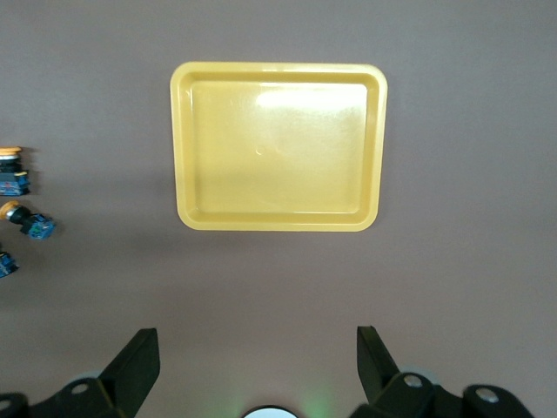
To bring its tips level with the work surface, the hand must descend 42.4 centimeters.
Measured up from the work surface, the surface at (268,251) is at 0.0 centimeters.
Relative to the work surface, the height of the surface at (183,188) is 2.6 centimeters.
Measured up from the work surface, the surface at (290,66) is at 2.1 centimeters.
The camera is 56.9 centimeters above the work surface.
